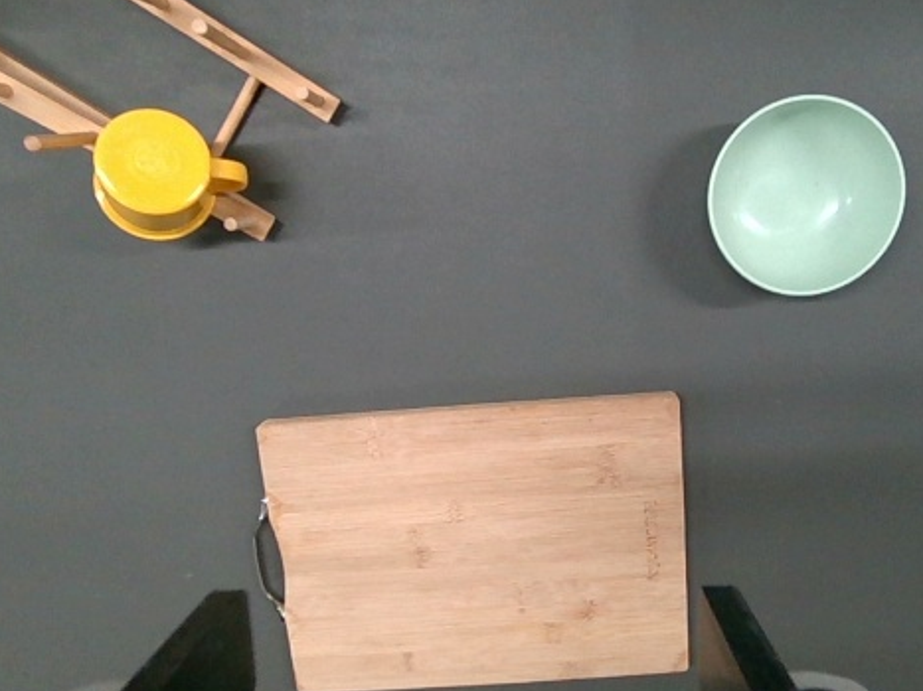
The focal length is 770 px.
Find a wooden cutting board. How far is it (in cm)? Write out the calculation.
Pixel: (473, 545)
Opposite edges: (283, 558), (682, 531)
Span in pixels = sqrt((682 - 283)^2 + (558 - 531)^2) = 400 px
Physical span ≈ 32.2 cm
Depth = focal length * physical span / span in pixels = 770 * 32.2 / 400 = 62.0 cm
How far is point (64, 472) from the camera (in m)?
0.621
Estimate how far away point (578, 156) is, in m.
0.569
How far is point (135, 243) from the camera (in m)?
0.585
